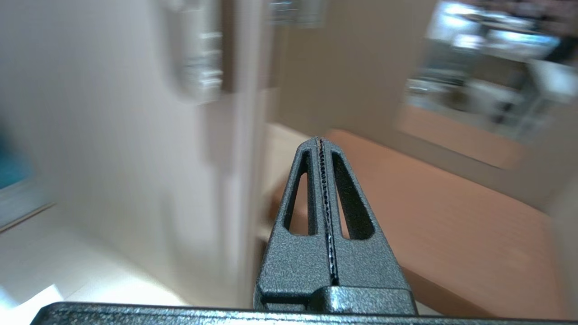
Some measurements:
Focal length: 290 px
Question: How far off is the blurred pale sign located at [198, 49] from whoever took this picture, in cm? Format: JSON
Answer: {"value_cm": 34.5}

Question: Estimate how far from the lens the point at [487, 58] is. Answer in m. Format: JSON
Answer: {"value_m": 0.740}

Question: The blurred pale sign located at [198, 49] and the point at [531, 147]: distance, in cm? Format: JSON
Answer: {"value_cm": 88.9}

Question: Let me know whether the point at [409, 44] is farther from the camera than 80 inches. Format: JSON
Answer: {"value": false}

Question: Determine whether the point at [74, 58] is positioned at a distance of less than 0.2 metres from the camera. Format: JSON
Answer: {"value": false}

